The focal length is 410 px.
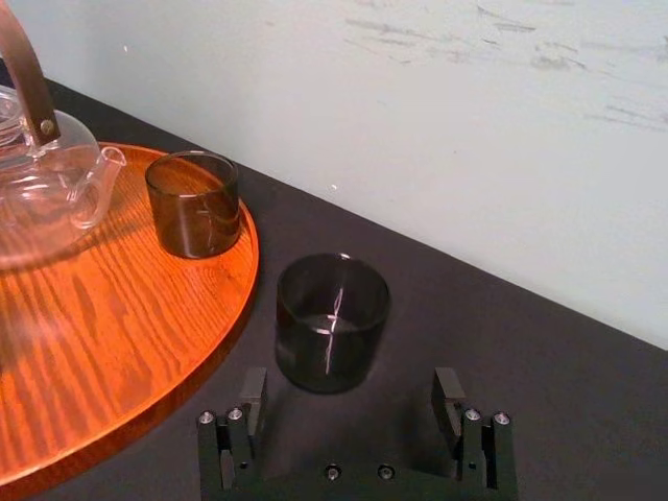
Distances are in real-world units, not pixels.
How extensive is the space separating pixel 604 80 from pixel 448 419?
23.3cm

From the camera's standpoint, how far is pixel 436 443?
234 mm

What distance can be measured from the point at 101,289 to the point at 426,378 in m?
0.23

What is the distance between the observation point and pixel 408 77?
0.32 metres

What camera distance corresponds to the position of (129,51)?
18.63 inches

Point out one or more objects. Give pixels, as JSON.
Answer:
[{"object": "glass", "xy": [332, 323]}]

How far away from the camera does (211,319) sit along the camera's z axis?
0.909 ft

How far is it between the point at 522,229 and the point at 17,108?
377 mm

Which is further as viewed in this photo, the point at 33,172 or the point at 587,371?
the point at 587,371

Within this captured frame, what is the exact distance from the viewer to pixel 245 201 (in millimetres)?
402

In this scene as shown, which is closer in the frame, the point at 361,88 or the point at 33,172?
the point at 33,172

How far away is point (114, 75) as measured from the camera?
508 mm

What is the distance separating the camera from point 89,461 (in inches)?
7.83

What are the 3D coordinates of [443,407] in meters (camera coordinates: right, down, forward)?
(0.042, 0.059, 0.161)

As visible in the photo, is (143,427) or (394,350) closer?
(143,427)

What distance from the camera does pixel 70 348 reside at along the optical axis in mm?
248

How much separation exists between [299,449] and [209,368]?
0.07 metres

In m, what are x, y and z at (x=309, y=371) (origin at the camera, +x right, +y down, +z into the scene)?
(-0.016, 0.066, 0.237)
